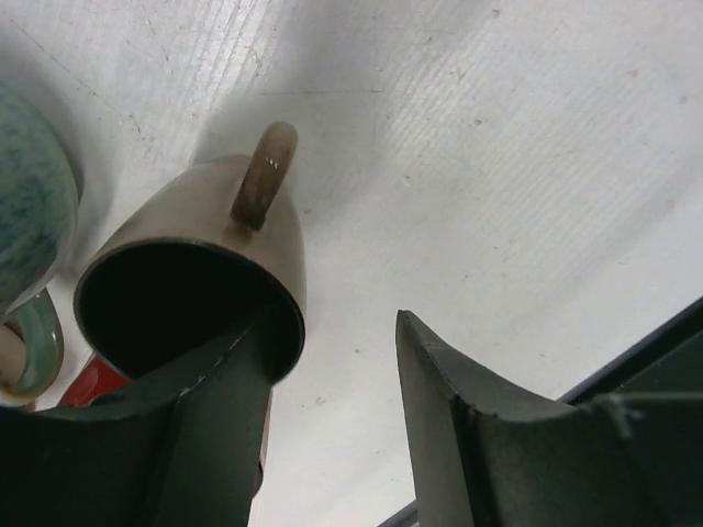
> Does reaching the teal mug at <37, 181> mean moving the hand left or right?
Left
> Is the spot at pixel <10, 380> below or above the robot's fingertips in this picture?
Below
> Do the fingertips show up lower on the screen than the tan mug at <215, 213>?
Yes
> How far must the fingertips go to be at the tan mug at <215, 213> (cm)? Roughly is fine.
Around 5 centimetres
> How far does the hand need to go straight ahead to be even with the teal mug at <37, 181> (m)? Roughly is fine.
Around 0.03 metres
